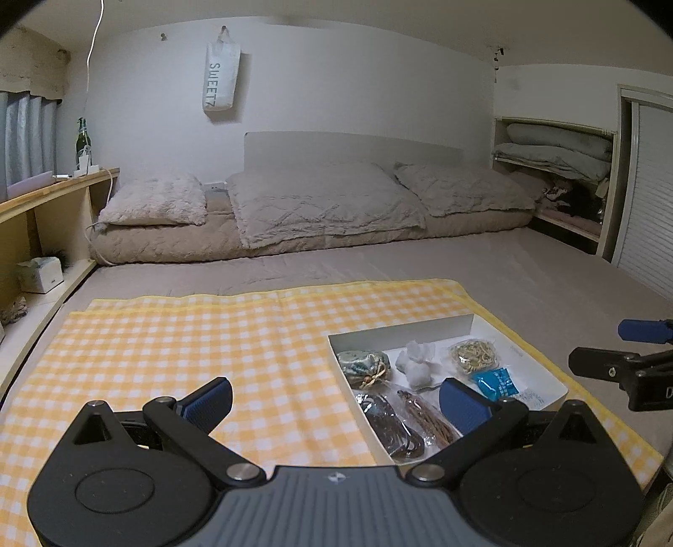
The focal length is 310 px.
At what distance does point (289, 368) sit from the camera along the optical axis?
20.21 inches

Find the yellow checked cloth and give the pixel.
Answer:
(189, 349)

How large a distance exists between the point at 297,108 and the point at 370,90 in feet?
1.180

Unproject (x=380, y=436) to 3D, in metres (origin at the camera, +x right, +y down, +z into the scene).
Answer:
(0.057, 0.163, 0.371)

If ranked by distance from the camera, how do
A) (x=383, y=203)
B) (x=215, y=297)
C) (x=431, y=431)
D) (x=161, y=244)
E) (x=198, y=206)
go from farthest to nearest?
1. (x=383, y=203)
2. (x=198, y=206)
3. (x=161, y=244)
4. (x=215, y=297)
5. (x=431, y=431)

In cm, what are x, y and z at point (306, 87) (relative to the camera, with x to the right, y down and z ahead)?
(-12.2, -94.3, 110.4)

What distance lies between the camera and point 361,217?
1.084m

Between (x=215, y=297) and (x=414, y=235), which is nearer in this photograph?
(x=215, y=297)

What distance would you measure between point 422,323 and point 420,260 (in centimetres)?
47.4

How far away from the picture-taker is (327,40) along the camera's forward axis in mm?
1005

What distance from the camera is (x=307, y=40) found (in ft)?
3.231

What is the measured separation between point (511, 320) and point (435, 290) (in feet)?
0.706

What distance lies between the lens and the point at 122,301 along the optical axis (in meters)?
0.634

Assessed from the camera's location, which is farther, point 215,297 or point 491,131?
point 491,131

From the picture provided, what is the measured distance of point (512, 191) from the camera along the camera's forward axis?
1.307 metres

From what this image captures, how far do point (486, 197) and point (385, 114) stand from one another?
61.2 cm

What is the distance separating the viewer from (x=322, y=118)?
1195mm

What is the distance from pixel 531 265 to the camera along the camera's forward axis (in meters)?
0.974
